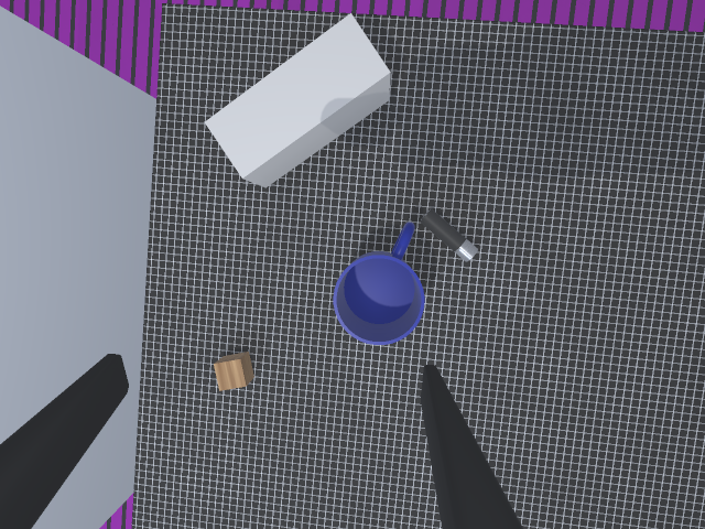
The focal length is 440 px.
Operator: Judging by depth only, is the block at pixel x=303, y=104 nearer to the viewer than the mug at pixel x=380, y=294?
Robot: yes
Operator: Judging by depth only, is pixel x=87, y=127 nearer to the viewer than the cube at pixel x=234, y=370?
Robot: no
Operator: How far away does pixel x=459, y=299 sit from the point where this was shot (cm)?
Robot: 47.6
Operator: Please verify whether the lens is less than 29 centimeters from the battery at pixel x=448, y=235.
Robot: no
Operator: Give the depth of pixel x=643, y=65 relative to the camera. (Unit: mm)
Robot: 448
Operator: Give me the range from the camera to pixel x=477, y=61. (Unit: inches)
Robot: 18.0
